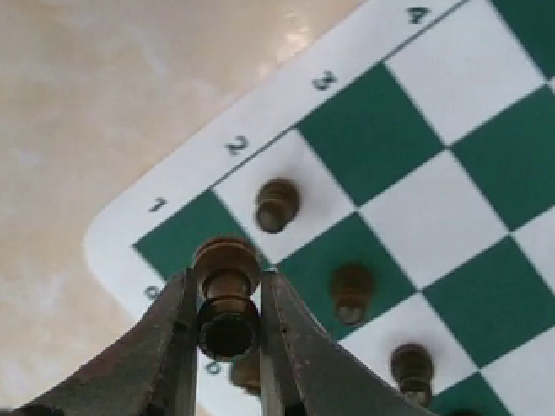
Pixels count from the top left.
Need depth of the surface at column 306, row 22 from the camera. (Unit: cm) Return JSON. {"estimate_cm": 22}
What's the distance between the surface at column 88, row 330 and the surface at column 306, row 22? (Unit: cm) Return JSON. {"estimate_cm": 14}
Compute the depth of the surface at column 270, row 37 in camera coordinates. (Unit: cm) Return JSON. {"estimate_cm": 22}
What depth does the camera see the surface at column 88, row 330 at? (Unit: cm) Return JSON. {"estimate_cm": 26}
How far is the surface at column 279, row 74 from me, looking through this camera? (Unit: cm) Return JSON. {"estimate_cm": 23}
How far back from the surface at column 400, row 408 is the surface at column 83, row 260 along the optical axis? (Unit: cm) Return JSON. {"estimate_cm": 17}
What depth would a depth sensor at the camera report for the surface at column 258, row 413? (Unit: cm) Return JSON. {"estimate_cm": 26}
